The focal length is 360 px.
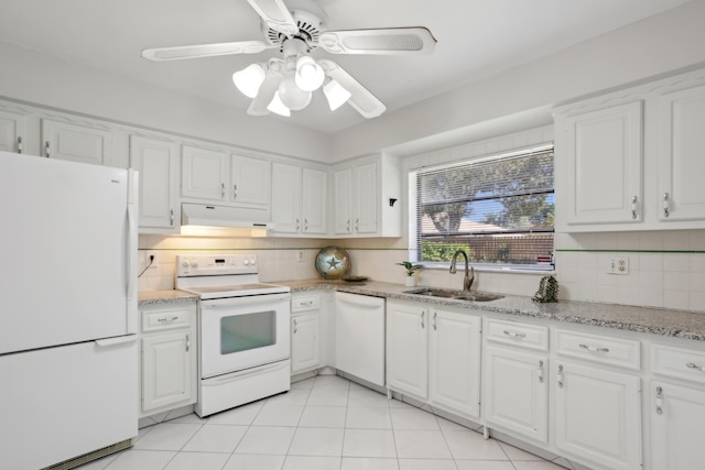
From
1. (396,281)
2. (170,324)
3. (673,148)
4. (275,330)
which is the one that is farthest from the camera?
(396,281)

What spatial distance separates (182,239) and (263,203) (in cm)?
79

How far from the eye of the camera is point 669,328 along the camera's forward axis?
5.44 ft

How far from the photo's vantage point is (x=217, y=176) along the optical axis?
3.16m

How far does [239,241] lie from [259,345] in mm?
1078

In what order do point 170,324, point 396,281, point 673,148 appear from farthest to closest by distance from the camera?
point 396,281
point 170,324
point 673,148

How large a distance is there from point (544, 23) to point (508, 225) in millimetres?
1463

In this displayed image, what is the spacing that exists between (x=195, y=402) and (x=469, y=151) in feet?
9.78

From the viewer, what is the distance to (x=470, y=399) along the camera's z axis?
2.41 meters

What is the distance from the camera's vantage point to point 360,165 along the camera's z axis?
3.71 meters

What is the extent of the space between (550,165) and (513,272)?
847mm

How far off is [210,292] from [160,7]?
6.14 ft

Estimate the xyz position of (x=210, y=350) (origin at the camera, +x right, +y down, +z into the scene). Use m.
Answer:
(-1.06, 0.86, 2.69)

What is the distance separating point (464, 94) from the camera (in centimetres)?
272

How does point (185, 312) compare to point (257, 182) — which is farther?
point (257, 182)

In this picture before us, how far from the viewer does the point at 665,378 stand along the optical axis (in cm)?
168

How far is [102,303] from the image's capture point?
212 cm

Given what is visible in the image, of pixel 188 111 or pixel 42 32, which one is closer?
pixel 42 32

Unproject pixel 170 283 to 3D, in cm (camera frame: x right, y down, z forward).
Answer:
(-157, 42, 311)

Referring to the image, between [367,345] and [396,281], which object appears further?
[396,281]

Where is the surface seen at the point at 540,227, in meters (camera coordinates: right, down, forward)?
(1.43, -0.06, 2.76)

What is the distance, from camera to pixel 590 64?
2129 mm

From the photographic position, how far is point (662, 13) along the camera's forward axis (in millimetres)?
1887
